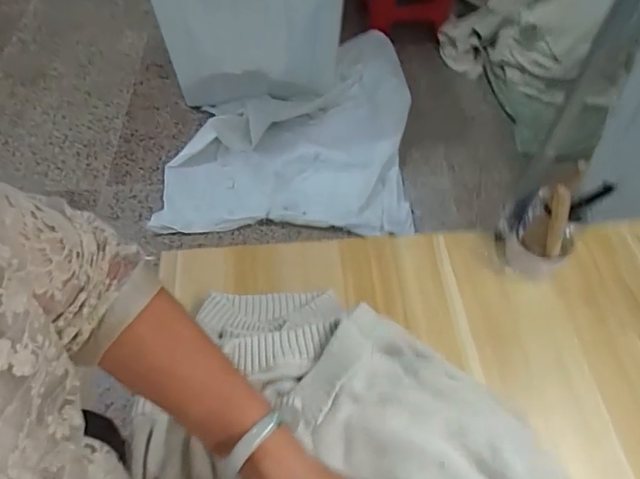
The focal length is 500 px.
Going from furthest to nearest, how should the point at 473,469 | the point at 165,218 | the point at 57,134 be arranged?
the point at 57,134 > the point at 165,218 > the point at 473,469

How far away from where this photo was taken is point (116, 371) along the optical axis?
1.239ft

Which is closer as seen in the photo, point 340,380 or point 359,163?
point 340,380

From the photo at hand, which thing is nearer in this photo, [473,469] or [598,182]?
[473,469]

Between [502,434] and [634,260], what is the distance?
0.344 meters

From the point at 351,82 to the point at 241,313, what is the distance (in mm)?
1744

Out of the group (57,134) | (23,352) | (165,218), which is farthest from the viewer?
(57,134)

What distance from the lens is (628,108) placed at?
1.353 m

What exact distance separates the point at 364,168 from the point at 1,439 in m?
1.581

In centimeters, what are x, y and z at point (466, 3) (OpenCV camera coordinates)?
(68.8, -110.7, 232.7)

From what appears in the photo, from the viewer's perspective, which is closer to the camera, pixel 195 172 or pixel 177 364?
pixel 177 364

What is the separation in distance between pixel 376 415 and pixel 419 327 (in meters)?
0.256

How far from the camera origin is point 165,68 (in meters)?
2.010

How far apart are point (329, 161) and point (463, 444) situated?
1430mm

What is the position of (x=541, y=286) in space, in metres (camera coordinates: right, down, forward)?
(0.303, 0.064, 0.680)

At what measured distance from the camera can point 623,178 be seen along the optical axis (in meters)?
1.406

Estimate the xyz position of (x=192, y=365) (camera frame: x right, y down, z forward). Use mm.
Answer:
(-94, 94, 368)

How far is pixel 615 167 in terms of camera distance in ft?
4.629

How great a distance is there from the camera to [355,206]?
1668 mm

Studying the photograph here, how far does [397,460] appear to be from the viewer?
0.435 metres

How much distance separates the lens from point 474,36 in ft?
7.312

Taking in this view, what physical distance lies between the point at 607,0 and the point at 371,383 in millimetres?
2243

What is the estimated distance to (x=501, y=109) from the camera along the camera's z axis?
2.108 m
